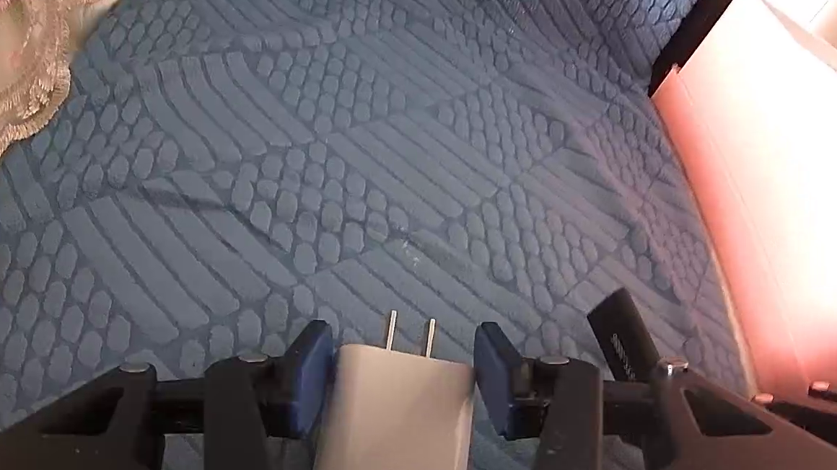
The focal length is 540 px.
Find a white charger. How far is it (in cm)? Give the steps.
Position in the image: (399, 414)
Edges: (331, 393), (472, 404)
Apparent size = sqrt((472 - 331)^2 + (404 - 393)^2) = 141 px
True size ≈ 3.6 cm
Distance from the camera = focal length * true size / apparent size = 540 * 3.6 / 141 = 13.8 cm
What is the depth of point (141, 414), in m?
0.076
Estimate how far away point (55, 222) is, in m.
0.170
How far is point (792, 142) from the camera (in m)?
0.255
